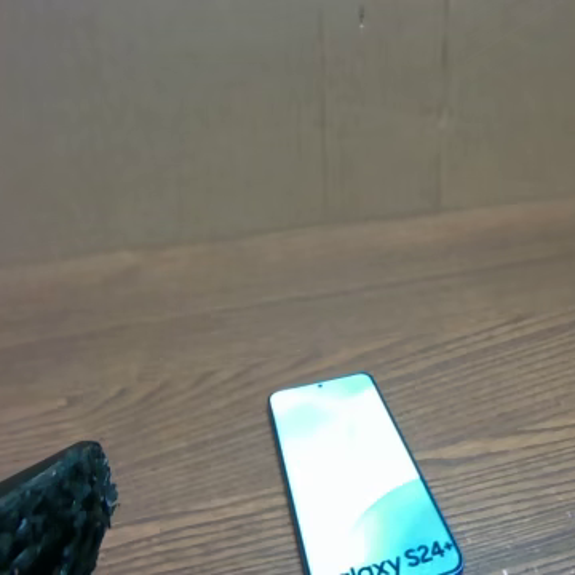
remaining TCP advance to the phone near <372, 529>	11.4 cm
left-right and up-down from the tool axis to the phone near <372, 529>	right by 0.4 cm, down by 15.6 cm
